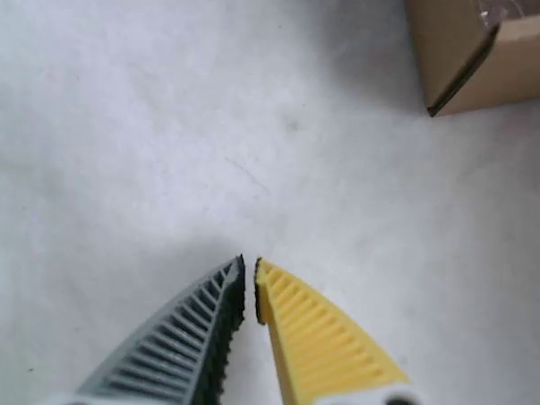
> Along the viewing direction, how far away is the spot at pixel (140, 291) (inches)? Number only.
7.1
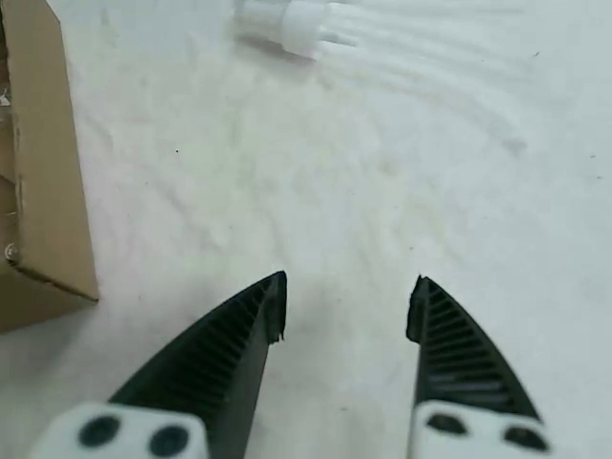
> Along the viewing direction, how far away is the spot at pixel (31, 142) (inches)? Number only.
6.0
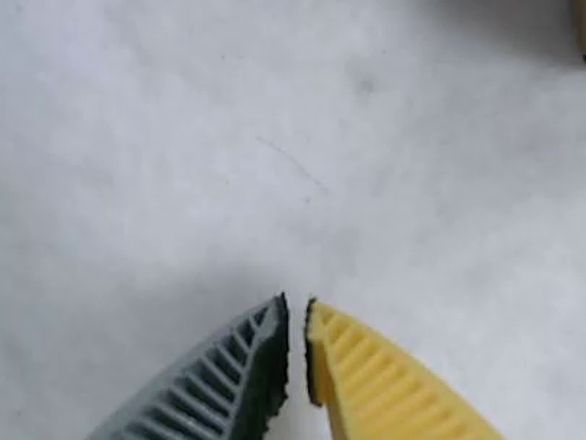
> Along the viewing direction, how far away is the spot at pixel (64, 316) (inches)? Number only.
7.3
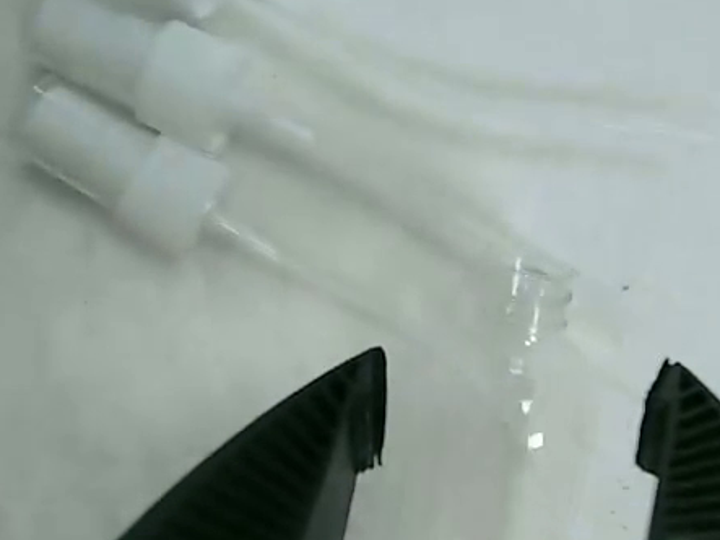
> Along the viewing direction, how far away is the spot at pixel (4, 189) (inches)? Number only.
7.1
